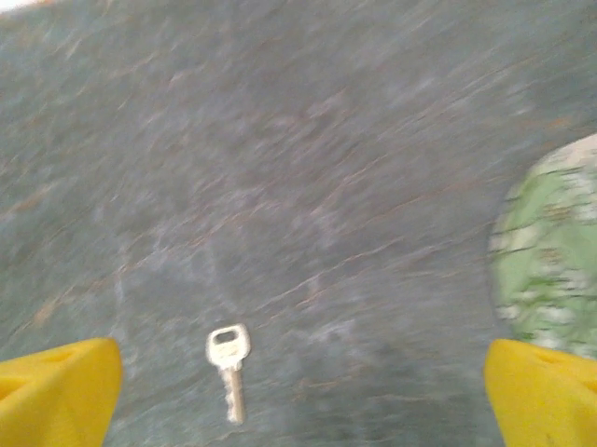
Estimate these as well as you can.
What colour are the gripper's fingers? Bright yellow.
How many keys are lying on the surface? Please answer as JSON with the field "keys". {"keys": 1}
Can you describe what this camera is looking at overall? The view looks down on a dark grey, stone-patterned surface with pale and brownish veins. A small metal key lies near the bottom, and a rounded green item with a white and brown pattern is partly visible at the right edge. Two yellow gripper fingers show at the lower left and lower right.
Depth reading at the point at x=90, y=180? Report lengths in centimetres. 29.1
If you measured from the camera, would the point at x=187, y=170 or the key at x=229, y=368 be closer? key at x=229, y=368
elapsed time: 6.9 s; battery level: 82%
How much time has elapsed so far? The elapsed time is 6.9 s.
